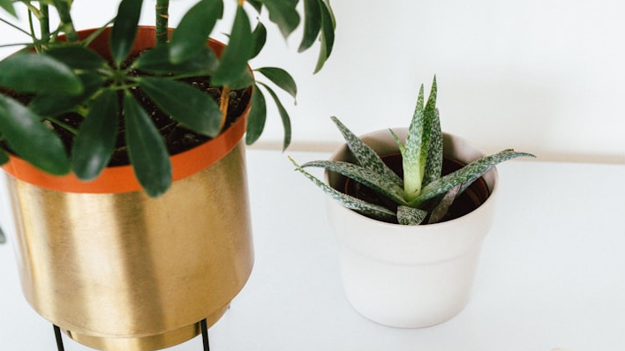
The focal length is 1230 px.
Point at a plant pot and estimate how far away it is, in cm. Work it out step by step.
Location: (136, 243)
Edge pixels: (22, 283), (247, 201)
Span in pixels = √((247 − 22)² + (283 − 201)²) = 239 px
Physical span ≈ 16.7 cm
Distance = focal length × physical span / span in pixels = 1230 × 16.7 / 239 = 85.9 cm
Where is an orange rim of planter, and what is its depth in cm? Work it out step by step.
Location: (126, 172)
Edge pixels: (15, 177), (250, 103)
Span in pixels = √((250 − 15)² + (177 − 103)²) = 246 px
Physical span ≈ 16.5 cm
Distance = focal length × physical span / span in pixels = 1230 × 16.5 / 246 = 82.5 cm
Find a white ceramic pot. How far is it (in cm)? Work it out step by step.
Location: (409, 251)
Edge pixels: (396, 325), (444, 135)
Span in pixels = √((444 − 396)² + (325 − 135)²) = 196 px
Physical span ≈ 15.5 cm
Distance = focal length × physical span / span in pixels = 1230 × 15.5 / 196 = 97.3 cm
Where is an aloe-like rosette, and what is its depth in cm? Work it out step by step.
Location: (416, 170)
Edge pixels: (312, 181), (530, 154)
Span in pixels = √((530 − 312)² + (181 − 154)²) = 220 px
Physical span ≈ 17.3 cm
Distance = focal length × physical span / span in pixels = 1230 × 17.3 / 220 = 96.7 cm
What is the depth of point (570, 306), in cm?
103.6
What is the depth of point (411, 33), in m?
1.133
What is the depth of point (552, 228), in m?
1.123
